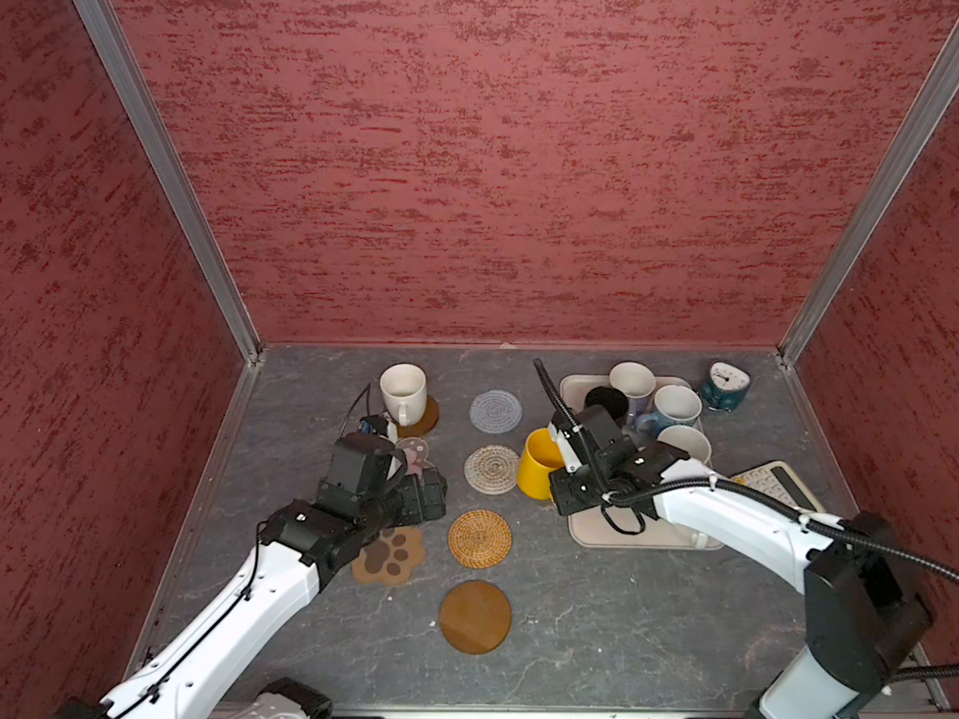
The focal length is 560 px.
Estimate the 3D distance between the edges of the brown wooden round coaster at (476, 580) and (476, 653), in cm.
10.6
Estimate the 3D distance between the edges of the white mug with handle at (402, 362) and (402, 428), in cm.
12.9
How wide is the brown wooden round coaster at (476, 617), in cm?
11.3
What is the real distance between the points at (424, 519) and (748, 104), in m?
0.782
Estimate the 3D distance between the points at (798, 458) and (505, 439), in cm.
55.6
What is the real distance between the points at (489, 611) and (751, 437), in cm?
61.2
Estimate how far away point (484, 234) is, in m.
1.044
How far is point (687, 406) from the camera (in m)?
1.032
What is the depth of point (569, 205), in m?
0.993
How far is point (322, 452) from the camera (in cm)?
107.0
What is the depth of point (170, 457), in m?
0.997
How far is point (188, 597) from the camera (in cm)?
89.8
